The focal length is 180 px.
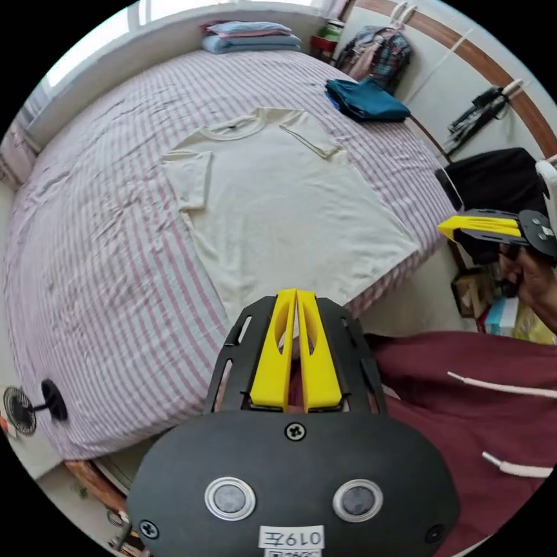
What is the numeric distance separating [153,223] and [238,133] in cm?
37.4

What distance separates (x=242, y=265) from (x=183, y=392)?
341 mm

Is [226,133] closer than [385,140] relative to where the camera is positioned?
Yes

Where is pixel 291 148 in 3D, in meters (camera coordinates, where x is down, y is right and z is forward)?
(-0.397, 0.033, 0.477)

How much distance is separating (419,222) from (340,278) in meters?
0.383

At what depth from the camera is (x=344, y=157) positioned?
481mm

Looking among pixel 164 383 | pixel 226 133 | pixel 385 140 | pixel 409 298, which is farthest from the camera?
pixel 409 298

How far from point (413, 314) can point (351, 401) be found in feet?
4.924

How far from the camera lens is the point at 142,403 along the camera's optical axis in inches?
12.95

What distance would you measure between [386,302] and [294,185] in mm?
1052

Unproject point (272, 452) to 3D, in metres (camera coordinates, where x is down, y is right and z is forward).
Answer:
(0.050, -0.003, 0.038)

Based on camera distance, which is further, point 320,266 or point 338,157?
point 338,157

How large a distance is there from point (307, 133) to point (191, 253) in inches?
20.28

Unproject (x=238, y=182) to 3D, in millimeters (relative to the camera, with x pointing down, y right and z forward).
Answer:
(-252, -106, 439)

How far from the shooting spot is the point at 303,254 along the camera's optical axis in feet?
1.399

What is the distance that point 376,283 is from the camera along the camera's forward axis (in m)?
0.430

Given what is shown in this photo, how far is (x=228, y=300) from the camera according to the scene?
39.2cm

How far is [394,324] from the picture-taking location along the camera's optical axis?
44.16 inches

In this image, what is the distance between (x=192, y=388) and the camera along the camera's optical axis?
0.356 metres

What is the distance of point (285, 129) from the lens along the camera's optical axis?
1.601 feet

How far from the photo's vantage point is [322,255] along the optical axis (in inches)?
16.93

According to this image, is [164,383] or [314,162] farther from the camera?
[314,162]

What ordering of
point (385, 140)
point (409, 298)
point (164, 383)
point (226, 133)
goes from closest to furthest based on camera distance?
point (164, 383) < point (226, 133) < point (385, 140) < point (409, 298)
